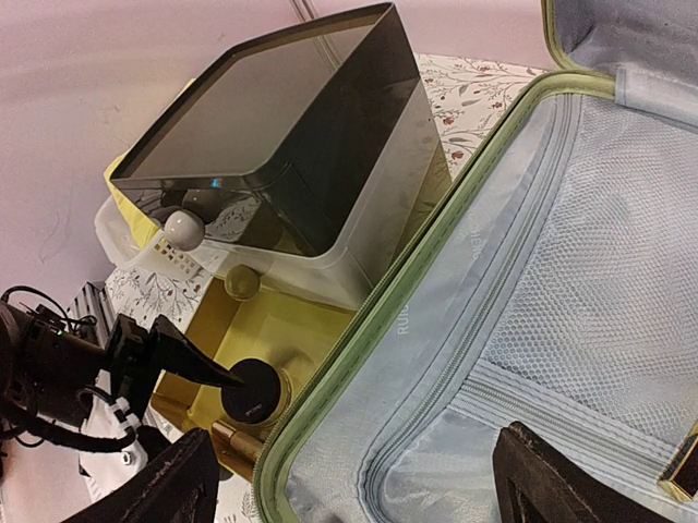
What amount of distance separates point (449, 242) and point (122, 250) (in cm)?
43.2

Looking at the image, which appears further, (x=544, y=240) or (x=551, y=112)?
(x=551, y=112)

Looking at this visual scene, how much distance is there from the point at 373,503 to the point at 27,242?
0.73 m

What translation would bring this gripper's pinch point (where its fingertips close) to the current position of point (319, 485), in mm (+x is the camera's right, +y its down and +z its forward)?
(-19, 73, 88)

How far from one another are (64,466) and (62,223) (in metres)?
0.44

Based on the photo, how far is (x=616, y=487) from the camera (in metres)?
0.15

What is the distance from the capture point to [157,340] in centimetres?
20.5

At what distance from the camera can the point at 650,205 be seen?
8.34 inches

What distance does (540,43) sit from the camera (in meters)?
0.43

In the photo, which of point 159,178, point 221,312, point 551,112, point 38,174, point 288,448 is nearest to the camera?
point 288,448

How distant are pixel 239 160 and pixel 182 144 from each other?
92mm

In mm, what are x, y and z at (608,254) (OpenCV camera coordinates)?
(177, -4, 214)

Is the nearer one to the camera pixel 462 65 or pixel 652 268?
pixel 652 268

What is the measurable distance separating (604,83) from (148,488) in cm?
38.7

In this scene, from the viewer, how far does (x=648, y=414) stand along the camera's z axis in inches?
6.64

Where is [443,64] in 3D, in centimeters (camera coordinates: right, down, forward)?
(15.8, -33.3, 56.2)

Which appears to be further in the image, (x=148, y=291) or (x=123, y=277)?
(x=123, y=277)

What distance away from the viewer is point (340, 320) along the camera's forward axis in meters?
0.35

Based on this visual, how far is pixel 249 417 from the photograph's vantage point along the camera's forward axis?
0.30m

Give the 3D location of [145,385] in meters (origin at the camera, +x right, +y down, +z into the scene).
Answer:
(-0.124, 0.076, 0.193)

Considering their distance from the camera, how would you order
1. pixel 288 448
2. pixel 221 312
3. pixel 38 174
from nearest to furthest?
pixel 288 448, pixel 221 312, pixel 38 174

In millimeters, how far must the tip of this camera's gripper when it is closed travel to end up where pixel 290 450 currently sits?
121

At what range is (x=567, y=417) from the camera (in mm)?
186

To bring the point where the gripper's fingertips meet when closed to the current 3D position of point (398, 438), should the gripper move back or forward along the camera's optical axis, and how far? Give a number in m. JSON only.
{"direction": "forward", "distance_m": 0.102}

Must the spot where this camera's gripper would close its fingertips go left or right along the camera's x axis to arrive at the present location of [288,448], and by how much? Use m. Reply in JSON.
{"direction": "left", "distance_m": 0.037}

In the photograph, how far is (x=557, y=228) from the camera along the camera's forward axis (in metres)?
0.23

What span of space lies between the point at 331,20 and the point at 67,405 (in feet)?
1.12
